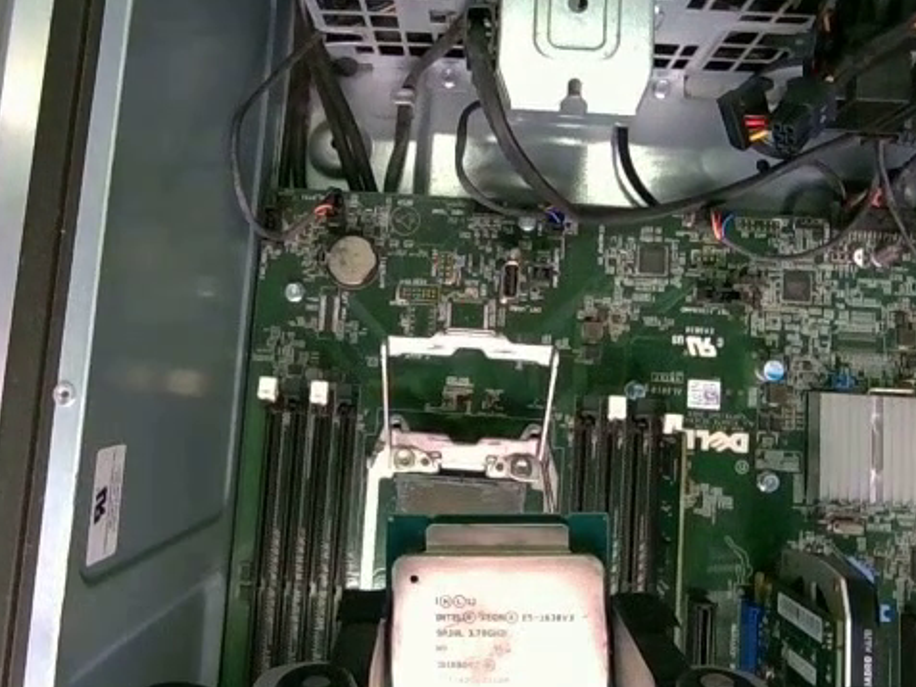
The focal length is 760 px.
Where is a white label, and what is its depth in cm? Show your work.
Location: (108, 476)
Endpoints: (100, 560), (112, 446)
Apparent size = sqrt((112 - 100)**2 + (560 - 446)**2) = 115 px
True size ~ 3.1 cm
Distance = focal length * true size / apparent size = 760 * 3.1 / 115 = 20.5 cm
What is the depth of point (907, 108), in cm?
24.2
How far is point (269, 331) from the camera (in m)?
0.316
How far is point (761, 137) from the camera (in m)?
0.282
